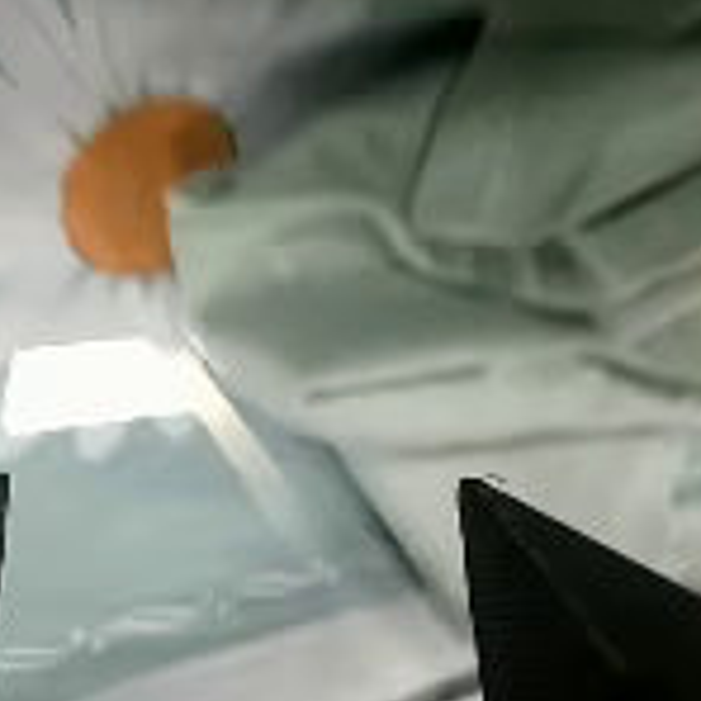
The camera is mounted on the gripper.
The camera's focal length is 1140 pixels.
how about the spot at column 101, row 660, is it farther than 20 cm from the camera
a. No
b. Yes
b. Yes
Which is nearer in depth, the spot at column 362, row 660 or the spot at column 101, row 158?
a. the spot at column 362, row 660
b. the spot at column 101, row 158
b. the spot at column 101, row 158
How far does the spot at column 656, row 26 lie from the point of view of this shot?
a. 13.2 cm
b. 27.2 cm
b. 27.2 cm
